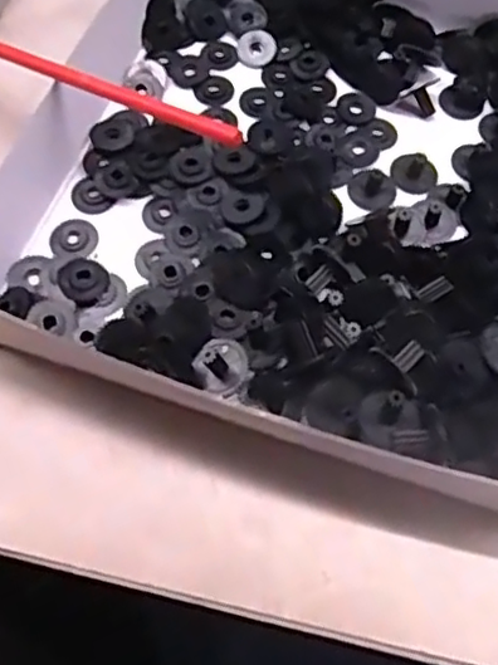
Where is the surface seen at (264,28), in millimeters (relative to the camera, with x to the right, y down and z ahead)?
(7, -138, 311)

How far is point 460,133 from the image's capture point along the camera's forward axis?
30.0 cm

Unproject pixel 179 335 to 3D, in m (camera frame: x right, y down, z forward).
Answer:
(-0.023, -0.001, 0.256)

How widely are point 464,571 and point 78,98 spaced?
212mm

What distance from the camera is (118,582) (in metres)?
0.242

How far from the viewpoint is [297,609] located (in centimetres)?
23.8

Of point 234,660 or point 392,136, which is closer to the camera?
point 392,136

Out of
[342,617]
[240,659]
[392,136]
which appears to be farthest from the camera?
[240,659]

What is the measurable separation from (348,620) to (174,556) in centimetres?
5.6

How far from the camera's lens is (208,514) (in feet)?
0.811

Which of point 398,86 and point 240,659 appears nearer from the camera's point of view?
point 398,86

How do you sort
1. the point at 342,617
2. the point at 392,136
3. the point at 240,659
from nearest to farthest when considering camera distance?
the point at 342,617, the point at 392,136, the point at 240,659

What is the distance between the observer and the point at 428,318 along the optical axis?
0.814 feet

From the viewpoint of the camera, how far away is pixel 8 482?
25.1 centimetres

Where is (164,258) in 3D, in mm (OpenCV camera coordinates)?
(-31, -29, 273)

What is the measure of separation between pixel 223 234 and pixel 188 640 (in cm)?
31.3

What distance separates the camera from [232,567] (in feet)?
0.793

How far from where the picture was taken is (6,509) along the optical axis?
24.8cm

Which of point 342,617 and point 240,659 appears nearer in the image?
point 342,617

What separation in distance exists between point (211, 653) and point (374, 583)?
0.286m

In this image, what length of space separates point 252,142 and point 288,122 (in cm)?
2.0

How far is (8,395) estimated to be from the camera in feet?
0.858

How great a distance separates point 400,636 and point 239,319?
0.354 feet
